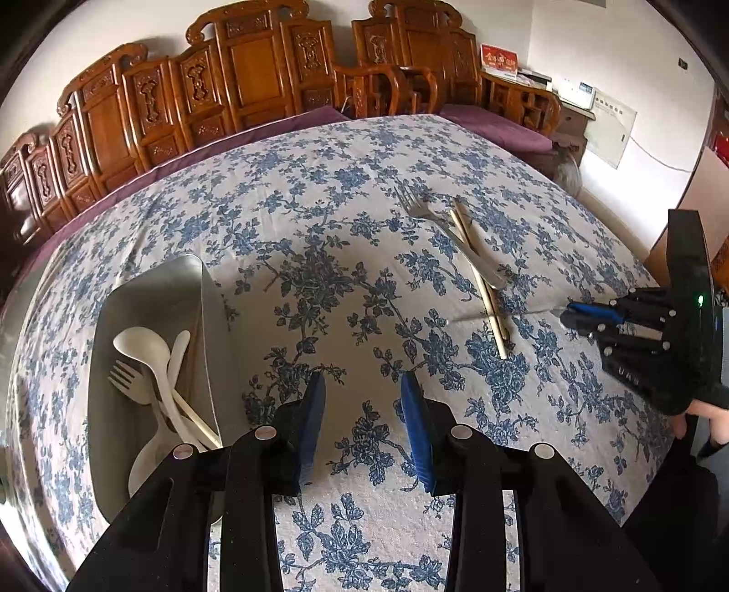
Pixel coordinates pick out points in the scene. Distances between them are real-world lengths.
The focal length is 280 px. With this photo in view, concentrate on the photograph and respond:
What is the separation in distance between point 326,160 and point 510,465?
46.2 cm

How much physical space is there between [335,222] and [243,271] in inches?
4.54

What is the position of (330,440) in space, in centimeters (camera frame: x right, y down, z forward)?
(-2.3, 8.7, 17.2)

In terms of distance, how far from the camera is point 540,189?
1.210ft

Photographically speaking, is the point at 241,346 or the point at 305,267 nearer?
the point at 241,346

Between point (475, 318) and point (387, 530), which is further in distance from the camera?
point (475, 318)

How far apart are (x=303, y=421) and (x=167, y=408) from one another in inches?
5.90

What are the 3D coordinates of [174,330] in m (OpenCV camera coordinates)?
(-0.179, 0.019, 0.221)

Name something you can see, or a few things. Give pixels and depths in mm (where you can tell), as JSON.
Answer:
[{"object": "white tray", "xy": [151, 291], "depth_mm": 209}, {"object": "white spoon", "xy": [141, 351], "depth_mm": 168}, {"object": "white fork", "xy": [125, 380]}]

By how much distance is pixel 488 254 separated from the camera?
27.2 centimetres

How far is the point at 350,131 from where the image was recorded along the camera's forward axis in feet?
1.629

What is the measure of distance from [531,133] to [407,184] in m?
0.993

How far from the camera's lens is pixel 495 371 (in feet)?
0.646

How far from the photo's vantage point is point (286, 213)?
1.048 feet

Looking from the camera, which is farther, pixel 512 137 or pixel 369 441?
pixel 512 137

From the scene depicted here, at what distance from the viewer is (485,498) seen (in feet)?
0.164

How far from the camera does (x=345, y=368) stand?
0.203 m

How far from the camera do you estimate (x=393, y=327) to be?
22.3 centimetres
